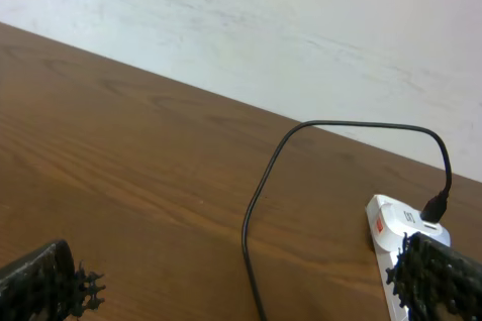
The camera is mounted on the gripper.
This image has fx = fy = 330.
Input: On which side, left or right, of the fingers is the socket at column 395, row 224?
Output: right
Input: Looking at the image, how far left or right of the fingertips is the charger at column 435, row 208? No need to be exact. Write numbers in words.
Output: two hundred four millimetres to the right
Input: Tell me the distance from the viewpoint to the charger at column 435, row 208. No need to be exact. Write numbers in words.
Output: three hundred thirty millimetres
Input: Let me know the depth of the socket at column 395, row 224. No need to be exact. Write numbers in words.
Output: three hundred twenty-five millimetres
